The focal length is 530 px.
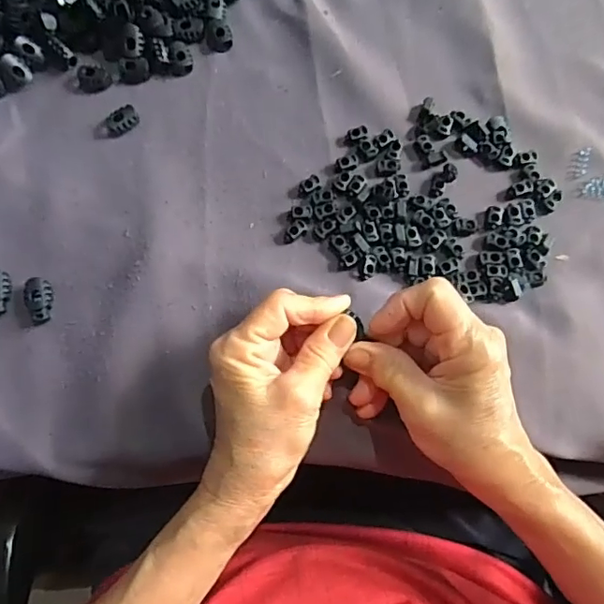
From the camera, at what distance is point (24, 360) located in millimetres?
330

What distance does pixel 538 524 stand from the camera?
0.266 m

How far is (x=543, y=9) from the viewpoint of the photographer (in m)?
0.393

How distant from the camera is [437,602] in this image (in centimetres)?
30.8

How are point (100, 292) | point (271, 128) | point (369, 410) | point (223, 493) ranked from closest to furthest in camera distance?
point (223, 493) < point (369, 410) < point (100, 292) < point (271, 128)

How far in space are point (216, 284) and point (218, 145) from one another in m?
0.105

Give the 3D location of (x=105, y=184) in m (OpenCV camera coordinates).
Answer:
(-0.133, -0.080, 0.359)

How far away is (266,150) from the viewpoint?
0.369 meters

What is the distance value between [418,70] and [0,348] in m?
0.339

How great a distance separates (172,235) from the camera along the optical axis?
344mm

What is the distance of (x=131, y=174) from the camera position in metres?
0.361

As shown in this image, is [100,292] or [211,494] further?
[100,292]

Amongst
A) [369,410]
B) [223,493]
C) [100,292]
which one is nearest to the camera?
[223,493]

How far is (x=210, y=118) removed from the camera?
37.8cm

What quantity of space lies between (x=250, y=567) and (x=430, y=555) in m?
0.133

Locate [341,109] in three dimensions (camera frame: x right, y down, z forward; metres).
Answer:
(0.028, -0.135, 0.372)

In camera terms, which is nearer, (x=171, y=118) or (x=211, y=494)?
(x=211, y=494)

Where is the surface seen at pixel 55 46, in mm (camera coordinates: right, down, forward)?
(-175, -182, 379)

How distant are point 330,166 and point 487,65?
0.137 metres

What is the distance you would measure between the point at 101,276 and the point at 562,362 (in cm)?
28.8

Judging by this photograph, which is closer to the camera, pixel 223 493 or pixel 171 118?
pixel 223 493

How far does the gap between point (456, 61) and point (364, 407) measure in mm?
257

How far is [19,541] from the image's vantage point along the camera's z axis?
33.5cm
